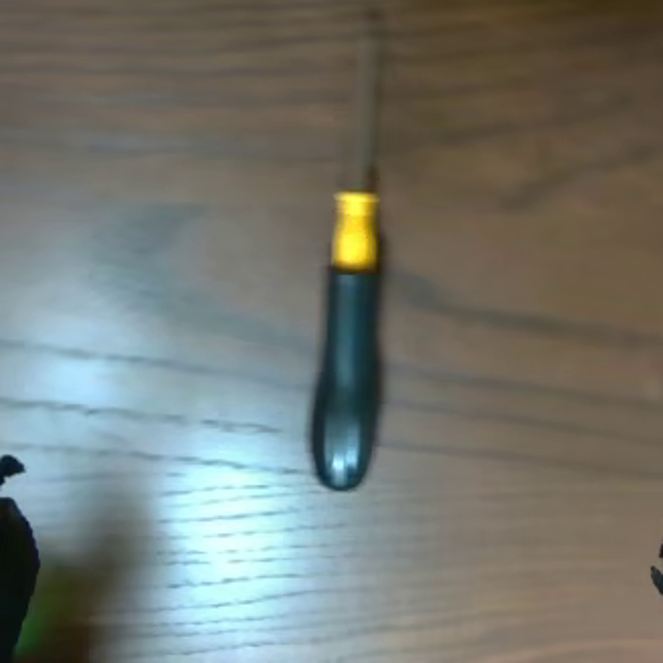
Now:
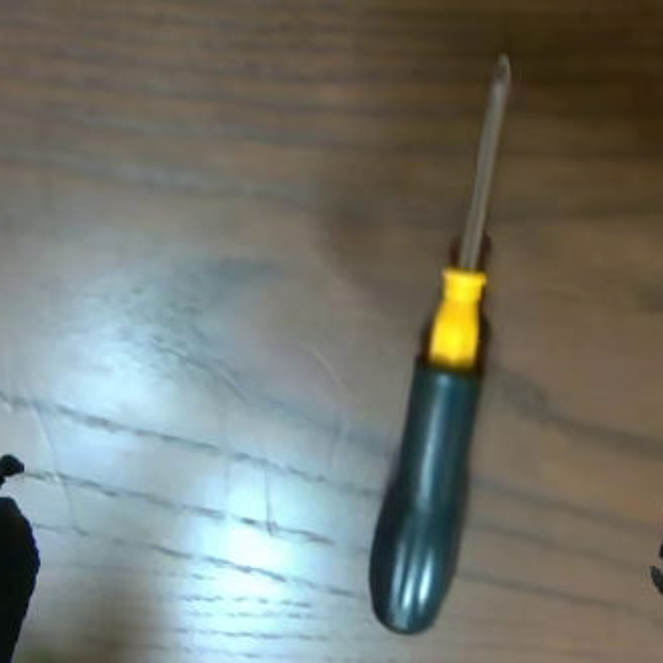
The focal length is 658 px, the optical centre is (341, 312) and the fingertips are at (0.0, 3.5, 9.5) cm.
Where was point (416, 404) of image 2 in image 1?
[331, 307]
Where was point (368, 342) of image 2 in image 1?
[288, 262]
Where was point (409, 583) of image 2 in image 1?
[338, 449]
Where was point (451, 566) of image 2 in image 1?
[372, 434]
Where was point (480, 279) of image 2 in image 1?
[370, 198]
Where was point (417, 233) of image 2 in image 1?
[317, 168]
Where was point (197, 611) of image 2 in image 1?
[175, 503]
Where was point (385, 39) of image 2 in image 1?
[275, 10]
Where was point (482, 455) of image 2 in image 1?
[389, 344]
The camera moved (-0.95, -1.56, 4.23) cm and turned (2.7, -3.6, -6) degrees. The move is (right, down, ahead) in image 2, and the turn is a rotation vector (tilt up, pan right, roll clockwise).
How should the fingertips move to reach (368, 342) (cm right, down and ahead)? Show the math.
In image 1: (288, 262)
Lens distortion: small
Without the rotation = (288, 262) rotated by (-2.7, 3.6, 6) degrees = (333, 290)
Parallax in y = 290 - 342 = -52 px
Pixels from centre = 290 - 312 = -22 px
Depth = (focal length * move down - pixels from centre * move ahead) / parallax = (658 * (-1.56) - (-22) * 4.23) / (-52) = (-1026.48 - (-93.06)) / (-52) = -933.42 / (-52) = 18.0 cm
Right of the camera = (x - centre x) * depth / focal length = (368 - 341) * 18.0 / 658 = 0.7 cm
Down from the camera = (y - centre y) * depth / focal length = (342 - 312) * 18.0 / 658 = 0.8 cm
From the fingertips = (right, down, depth) - fingertips = (0.7, 0.8, 18.0) - (0.0, 3.5, 9.5) = (0.7, -2.7, 8.5) cm
Between the fingers? no
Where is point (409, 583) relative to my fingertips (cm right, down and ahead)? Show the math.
In image 1: (338, 449)
Lens distortion: small
Without the rotation = (338, 449) rotated by (-2.7, 3.6, 6) degrees = (363, 483)
Parallax in y = 483 - 583 = -100 px
Pixels from centre = 483 - 312 = 171 px
Depth = (focal length * move down - pixels from centre * move ahead) / parallax = (658 * (-1.56) - 171 * 4.23) / (-100) = (-1026.48 - 723.33) / (-100) = -1749.81 / (-100) = 17.5 cm
Right of the camera = (x - centre x) * depth / focal length = (409 - 341) * 17.5 / 658 = 1.8 cm
Down from the camera = (y - centre y) * depth / focal length = (583 - 312) * 17.5 / 658 = 7.2 cm
From the fingertips = (right, down, depth) - fingertips = (1.8, 7.2, 17.5) - (0.0, 3.5, 9.5) = (1.8, 3.7, 8.0) cm
Between the fingers? no
